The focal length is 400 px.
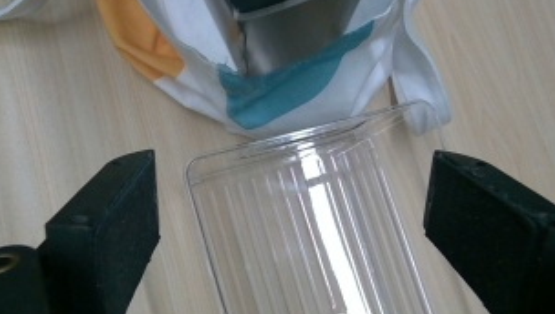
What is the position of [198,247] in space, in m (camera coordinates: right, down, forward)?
(-0.054, 0.061, 0.268)

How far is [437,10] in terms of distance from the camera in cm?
36.8

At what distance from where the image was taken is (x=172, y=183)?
10.71 inches

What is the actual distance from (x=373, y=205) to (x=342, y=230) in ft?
0.107

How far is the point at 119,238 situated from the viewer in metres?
0.073

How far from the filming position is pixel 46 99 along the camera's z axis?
0.261 m

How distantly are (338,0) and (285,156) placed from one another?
0.584 ft

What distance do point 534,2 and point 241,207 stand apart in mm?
358

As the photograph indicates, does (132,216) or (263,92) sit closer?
(132,216)

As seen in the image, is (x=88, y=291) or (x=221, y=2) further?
(x=221, y=2)

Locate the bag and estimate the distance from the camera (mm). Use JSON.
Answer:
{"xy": [300, 86], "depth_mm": 248}

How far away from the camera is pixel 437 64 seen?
355 mm

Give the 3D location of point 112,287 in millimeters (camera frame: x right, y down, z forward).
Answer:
(-30, 23, 70)

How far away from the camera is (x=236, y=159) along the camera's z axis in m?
0.287

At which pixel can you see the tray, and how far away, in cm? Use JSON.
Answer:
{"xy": [318, 232], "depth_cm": 29.2}

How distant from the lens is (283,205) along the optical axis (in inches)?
11.38

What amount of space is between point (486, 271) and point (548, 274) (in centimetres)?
1.3

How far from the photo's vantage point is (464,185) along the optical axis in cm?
8.6

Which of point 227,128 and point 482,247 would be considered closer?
point 482,247
